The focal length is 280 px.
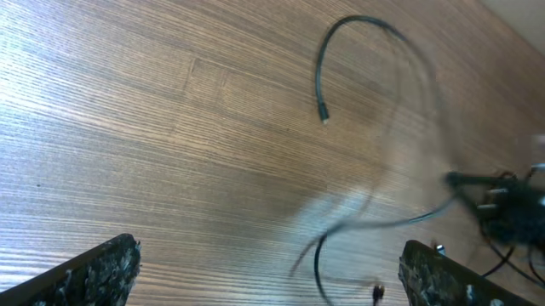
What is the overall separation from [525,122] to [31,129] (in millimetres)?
812

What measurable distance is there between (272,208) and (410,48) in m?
0.319

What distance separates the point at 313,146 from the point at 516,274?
1.989 feet

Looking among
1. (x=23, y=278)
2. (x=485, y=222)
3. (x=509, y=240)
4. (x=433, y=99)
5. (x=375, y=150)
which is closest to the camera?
(x=23, y=278)

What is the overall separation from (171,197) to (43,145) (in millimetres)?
121

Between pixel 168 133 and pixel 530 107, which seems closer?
pixel 168 133

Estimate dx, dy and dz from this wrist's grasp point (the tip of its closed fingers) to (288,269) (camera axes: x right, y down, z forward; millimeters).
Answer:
(21, 117, 263)

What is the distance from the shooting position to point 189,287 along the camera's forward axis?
0.307 meters

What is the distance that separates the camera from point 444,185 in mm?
476

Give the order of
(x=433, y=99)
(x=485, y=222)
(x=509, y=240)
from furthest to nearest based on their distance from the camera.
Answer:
(x=433, y=99) → (x=485, y=222) → (x=509, y=240)

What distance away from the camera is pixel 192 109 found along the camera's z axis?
0.294 m

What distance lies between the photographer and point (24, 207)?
24.1 centimetres

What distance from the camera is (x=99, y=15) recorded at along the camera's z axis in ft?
0.830

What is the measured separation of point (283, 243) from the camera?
35.2cm

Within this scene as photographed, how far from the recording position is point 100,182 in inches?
10.38

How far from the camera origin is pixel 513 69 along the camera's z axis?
53.6 centimetres

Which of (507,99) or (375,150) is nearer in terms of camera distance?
(375,150)

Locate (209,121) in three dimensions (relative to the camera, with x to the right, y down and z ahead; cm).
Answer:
(-7.0, -3.5, 30.2)

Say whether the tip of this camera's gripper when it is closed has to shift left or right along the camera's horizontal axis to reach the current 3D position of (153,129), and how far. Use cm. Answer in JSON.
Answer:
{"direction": "left", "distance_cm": 12.0}

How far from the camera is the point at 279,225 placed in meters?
0.348

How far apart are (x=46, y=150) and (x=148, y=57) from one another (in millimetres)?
126

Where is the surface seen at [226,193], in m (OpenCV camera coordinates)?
(-0.054, 0.045, 0.316)

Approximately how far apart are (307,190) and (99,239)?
23.8 cm

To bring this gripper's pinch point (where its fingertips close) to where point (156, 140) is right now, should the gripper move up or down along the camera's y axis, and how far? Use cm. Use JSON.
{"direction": "up", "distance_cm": 4.7}

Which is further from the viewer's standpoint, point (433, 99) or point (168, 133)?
point (433, 99)

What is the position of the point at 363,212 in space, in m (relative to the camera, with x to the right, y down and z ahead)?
(0.132, 0.087, 0.404)

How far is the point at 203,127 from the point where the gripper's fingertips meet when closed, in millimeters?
227
